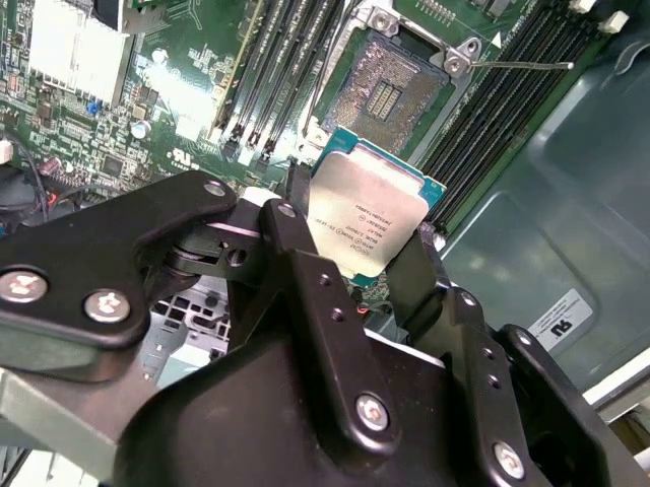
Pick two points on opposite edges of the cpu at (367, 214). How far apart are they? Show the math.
Real span ≈ 4.2 cm
Endpoints: (310, 180), (408, 239)
Span in the image = √((408 - 310)² + (239 - 180)²) = 114 px
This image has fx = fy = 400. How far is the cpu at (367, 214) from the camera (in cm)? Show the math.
Depth = focal length × real span / span in the image = 400 × 4.2 / 114 = 14.7 cm
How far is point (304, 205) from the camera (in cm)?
12.2
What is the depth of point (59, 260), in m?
0.064
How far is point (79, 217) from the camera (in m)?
0.074
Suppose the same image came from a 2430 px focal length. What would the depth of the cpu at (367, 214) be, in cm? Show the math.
Depth = focal length × real span / span in the image = 2430 × 4.2 / 114 = 89.5 cm
